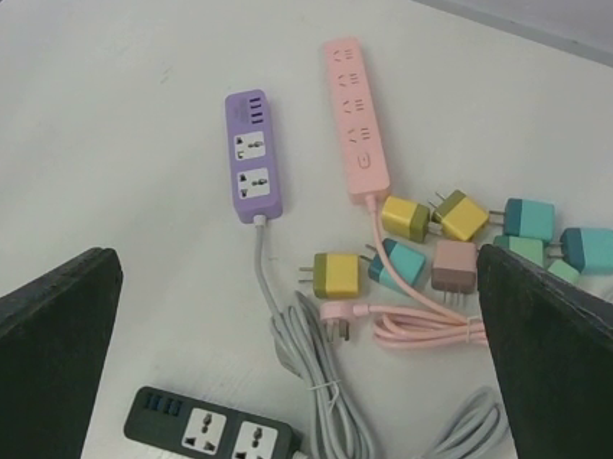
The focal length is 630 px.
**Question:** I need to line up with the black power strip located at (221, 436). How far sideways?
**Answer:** It's 6.8 centimeters left.

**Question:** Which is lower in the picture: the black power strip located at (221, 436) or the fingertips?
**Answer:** In the picture, the black power strip located at (221, 436) appears lower than the fingertips.

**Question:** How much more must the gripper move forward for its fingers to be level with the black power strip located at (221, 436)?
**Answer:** Approx. 9.3 centimeters.

